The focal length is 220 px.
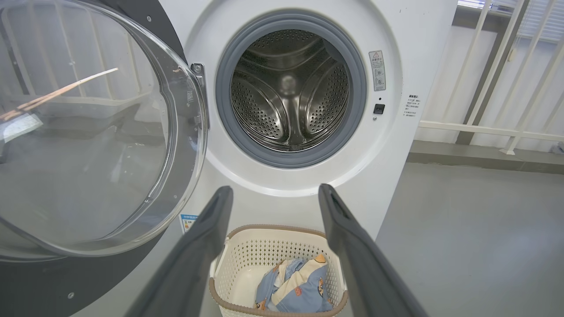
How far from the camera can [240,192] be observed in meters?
0.556

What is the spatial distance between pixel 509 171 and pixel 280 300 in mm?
1653

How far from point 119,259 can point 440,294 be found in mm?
744

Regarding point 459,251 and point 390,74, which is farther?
point 459,251

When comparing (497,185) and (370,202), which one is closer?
(370,202)

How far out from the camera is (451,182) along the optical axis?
3.727ft

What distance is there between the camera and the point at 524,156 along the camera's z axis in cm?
128.7

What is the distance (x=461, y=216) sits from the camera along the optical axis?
2.885 feet

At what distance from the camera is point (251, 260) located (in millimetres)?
601

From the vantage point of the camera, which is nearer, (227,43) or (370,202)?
(227,43)

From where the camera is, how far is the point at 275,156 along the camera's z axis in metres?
0.540

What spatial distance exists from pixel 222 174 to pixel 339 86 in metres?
0.344

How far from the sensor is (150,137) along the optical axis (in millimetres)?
341

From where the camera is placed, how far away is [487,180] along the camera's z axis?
1.174 meters

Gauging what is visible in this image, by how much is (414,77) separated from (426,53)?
0.155 ft

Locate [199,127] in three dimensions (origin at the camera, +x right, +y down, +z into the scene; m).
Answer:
(-0.131, -0.042, 0.345)

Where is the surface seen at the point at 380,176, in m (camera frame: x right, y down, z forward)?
(0.244, 0.054, 0.535)

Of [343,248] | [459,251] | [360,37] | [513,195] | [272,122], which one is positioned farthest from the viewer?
[513,195]

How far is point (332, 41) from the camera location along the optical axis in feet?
1.369

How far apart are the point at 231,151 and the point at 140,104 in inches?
9.29

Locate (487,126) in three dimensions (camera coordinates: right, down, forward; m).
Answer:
(1.324, -0.181, 1.339)

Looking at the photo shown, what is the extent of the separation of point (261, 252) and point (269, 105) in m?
0.394

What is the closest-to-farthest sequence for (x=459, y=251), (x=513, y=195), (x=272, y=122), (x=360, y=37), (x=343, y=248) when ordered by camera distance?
(x=343, y=248) < (x=360, y=37) < (x=272, y=122) < (x=459, y=251) < (x=513, y=195)
